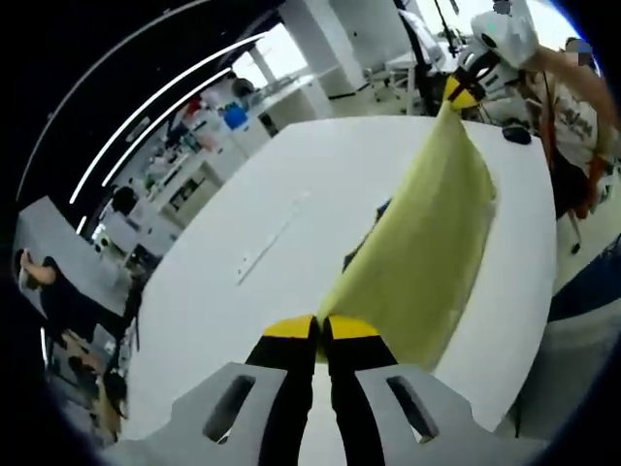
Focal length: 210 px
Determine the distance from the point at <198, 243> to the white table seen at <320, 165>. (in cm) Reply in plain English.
The vector from the point at <198, 243> to the white table seen at <320, 165> has a length of 52.4 centimetres.
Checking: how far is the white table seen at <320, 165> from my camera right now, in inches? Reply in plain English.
The camera is separated from the white table seen at <320, 165> by 23.8 inches.
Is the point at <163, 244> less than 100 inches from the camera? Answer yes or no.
yes
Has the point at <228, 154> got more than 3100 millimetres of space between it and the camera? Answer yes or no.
no
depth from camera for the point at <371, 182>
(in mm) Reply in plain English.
The point at <371, 182> has a depth from the camera of 463 millimetres.
